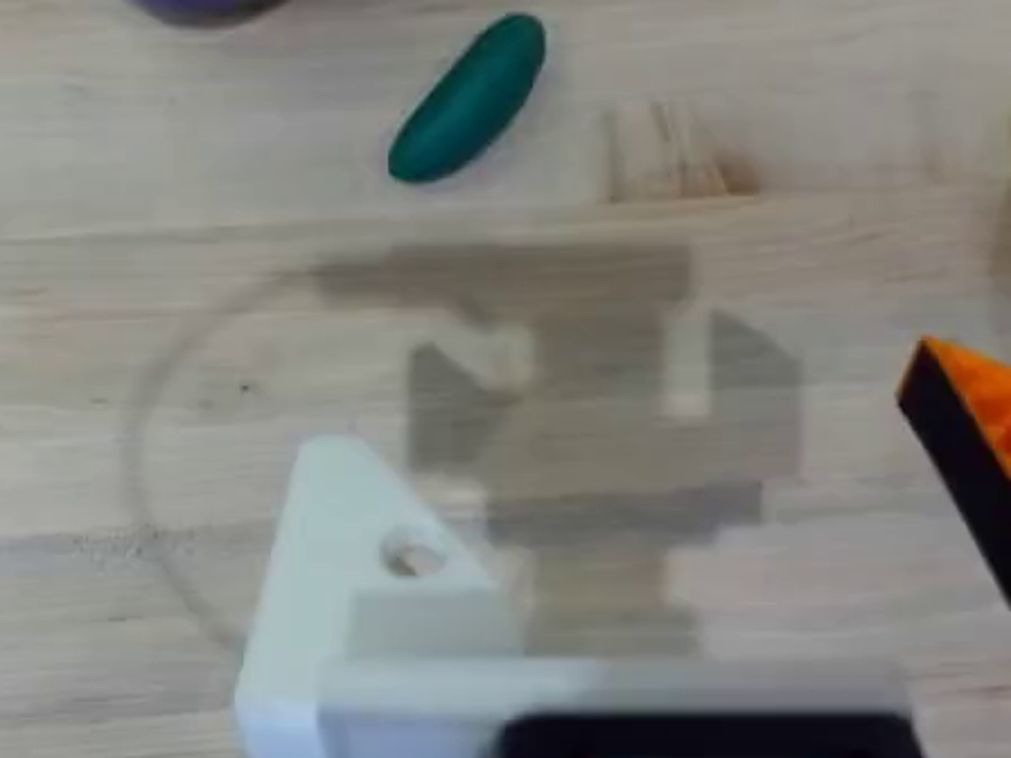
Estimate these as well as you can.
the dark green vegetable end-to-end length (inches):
3.8
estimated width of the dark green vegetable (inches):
1.5
